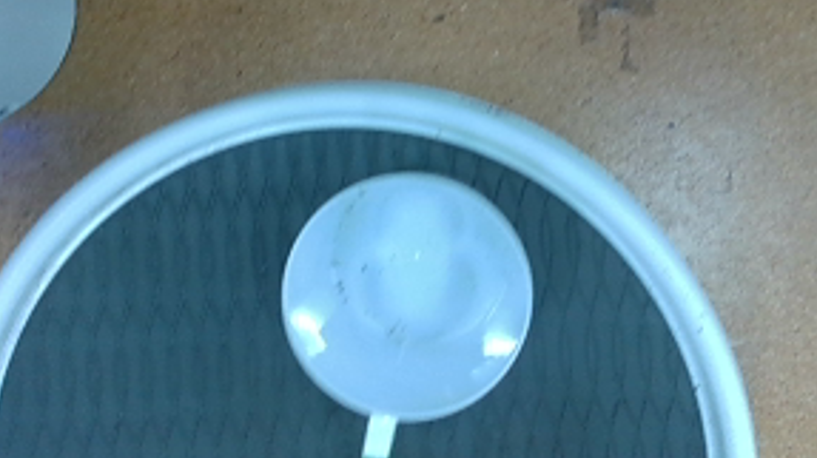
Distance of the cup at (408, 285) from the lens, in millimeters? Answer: 323
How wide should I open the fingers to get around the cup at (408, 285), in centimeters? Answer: 7.2
